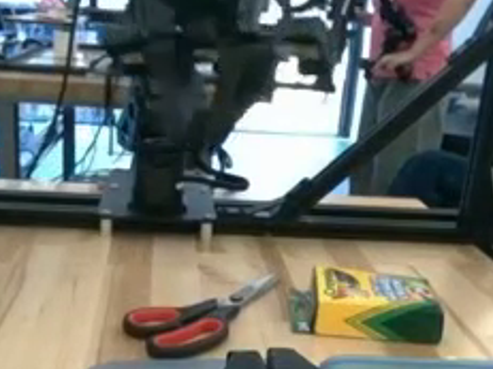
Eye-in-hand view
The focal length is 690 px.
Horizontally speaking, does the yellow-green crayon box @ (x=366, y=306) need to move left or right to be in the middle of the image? Left.
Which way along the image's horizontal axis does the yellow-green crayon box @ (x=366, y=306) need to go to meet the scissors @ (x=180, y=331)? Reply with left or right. Left.
